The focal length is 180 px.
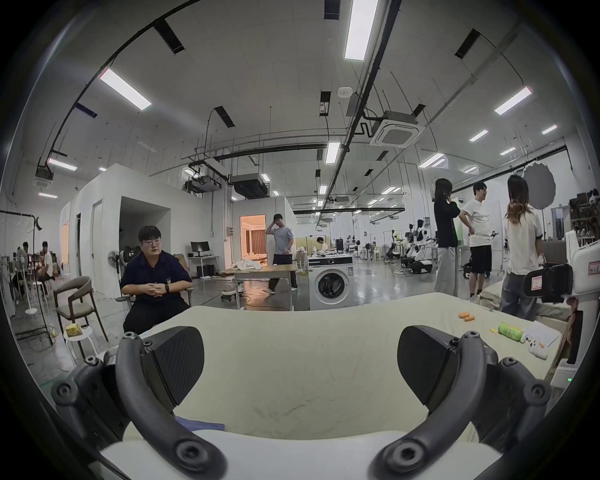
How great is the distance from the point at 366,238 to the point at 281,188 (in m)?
5.08

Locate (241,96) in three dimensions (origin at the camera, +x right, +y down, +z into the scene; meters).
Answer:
(-1.706, -4.165, 3.824)

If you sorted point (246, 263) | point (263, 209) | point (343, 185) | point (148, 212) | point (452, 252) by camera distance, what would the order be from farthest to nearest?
point (343, 185) > point (263, 209) > point (148, 212) > point (246, 263) > point (452, 252)

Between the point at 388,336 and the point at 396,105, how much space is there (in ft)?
20.94

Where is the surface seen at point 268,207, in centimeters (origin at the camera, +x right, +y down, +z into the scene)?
(-131.4, -135.3, 722.3)

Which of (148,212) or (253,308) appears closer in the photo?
(253,308)

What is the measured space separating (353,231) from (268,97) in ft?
22.26

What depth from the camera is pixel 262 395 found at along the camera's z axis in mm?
398

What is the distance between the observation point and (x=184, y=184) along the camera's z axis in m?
5.51

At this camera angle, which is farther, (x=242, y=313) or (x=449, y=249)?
(x=449, y=249)

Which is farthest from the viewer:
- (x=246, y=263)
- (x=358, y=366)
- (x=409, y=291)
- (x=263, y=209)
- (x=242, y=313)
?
(x=263, y=209)

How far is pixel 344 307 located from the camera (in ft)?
7.23

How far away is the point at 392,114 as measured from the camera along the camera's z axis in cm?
269.7

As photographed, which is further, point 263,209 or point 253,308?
point 263,209

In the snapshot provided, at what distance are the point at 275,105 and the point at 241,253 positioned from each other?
5.74 meters

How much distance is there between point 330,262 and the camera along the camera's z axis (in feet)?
7.35

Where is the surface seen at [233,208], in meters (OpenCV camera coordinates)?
(-2.877, -1.359, 7.209)

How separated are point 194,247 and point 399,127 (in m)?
6.77

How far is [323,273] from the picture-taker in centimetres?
224.1

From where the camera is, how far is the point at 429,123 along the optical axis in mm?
3397

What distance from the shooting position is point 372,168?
8.46m

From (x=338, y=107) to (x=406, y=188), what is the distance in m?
4.52

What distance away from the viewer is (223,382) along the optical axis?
43.4cm
